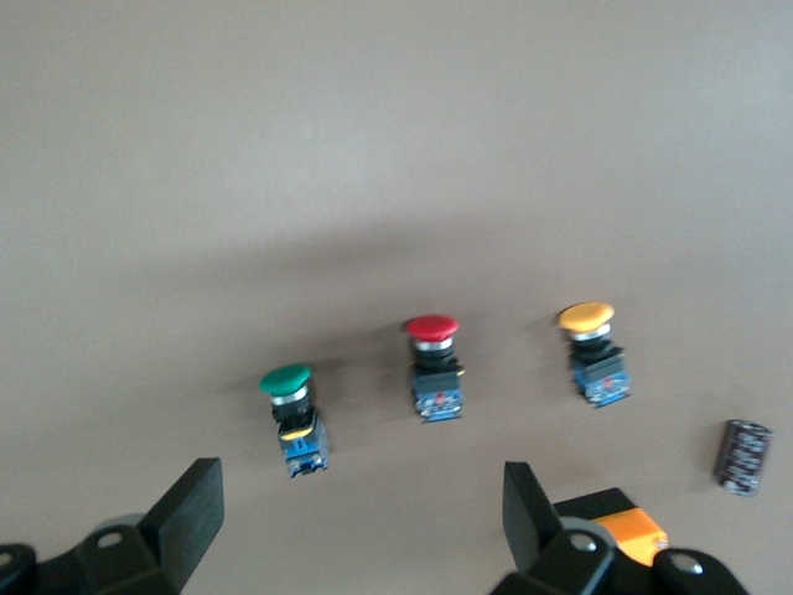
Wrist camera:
How far must I push the gripper forward so the fingertips line up with the green-capped button?
=> About 19.3 cm.
does the gripper need to shift left to line up with the green-capped button
=> Yes.
